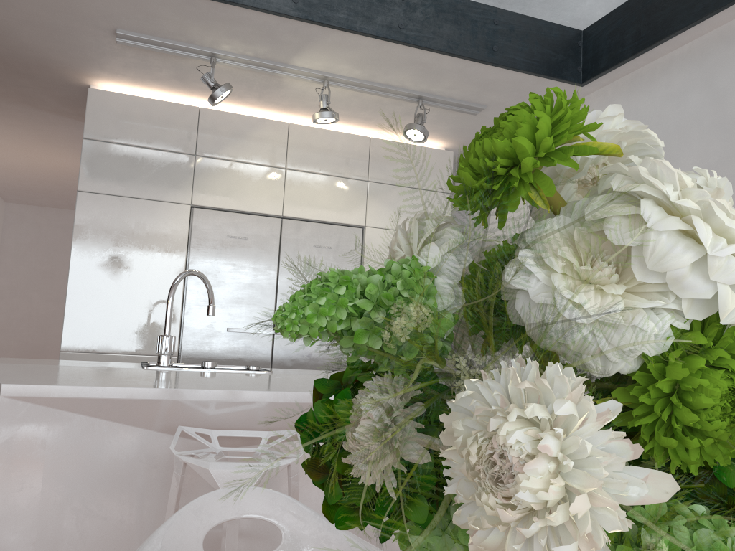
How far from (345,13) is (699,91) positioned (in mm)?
1651

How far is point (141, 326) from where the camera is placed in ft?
12.1

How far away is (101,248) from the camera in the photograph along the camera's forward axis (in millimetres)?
3661

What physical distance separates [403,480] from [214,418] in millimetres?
1797

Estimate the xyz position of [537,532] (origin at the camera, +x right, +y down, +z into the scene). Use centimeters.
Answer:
(6, 10, 24)

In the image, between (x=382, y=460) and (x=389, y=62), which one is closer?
(x=382, y=460)

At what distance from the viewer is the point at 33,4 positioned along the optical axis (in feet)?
9.60

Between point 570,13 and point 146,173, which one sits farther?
point 146,173

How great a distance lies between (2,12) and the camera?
302 centimetres

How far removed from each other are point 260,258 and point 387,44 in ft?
5.08

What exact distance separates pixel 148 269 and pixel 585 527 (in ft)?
12.4

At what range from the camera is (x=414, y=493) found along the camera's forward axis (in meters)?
0.36

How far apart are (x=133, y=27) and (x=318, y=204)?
1.53m

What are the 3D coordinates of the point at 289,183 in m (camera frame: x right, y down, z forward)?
(-0.50, -0.59, 4.09)

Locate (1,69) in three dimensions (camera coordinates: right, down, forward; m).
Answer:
(-2.12, -1.19, 3.69)

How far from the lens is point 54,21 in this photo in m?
3.07

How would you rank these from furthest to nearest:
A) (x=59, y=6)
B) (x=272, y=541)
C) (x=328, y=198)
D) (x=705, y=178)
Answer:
(x=328, y=198) → (x=59, y=6) → (x=272, y=541) → (x=705, y=178)

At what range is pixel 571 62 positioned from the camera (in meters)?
3.43

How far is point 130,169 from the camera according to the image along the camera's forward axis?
375 cm

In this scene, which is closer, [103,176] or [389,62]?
[389,62]

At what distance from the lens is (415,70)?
3.40m

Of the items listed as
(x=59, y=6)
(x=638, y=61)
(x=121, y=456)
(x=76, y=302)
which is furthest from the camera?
(x=76, y=302)

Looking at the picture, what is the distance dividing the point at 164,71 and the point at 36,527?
260 centimetres
